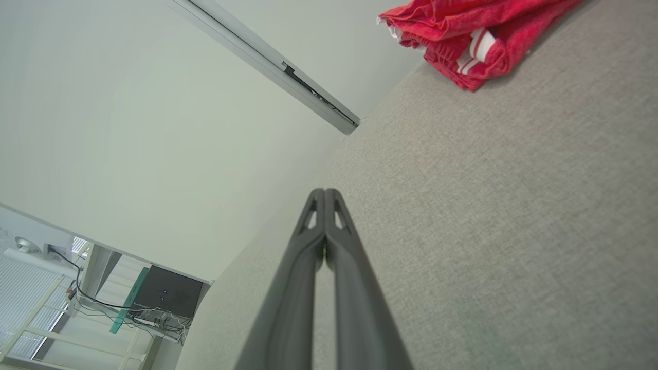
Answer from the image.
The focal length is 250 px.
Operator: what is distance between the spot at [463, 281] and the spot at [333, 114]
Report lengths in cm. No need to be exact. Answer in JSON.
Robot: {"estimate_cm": 61}
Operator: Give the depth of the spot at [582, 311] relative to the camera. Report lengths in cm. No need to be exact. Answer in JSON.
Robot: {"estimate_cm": 11}
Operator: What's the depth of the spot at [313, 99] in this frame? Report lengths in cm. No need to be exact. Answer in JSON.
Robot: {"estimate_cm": 69}
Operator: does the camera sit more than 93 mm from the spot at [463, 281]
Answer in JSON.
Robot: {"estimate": true}
